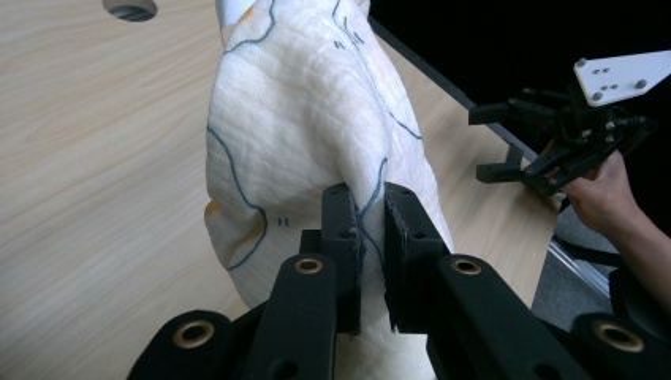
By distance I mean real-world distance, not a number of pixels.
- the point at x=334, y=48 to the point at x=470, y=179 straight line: 35 centimeters
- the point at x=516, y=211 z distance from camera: 41 centimeters
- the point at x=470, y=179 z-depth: 41 centimeters
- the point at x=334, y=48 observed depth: 10 centimeters
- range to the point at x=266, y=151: 10 centimeters
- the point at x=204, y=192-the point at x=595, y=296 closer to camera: The point at x=204, y=192
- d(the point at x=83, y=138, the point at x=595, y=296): 160 centimeters
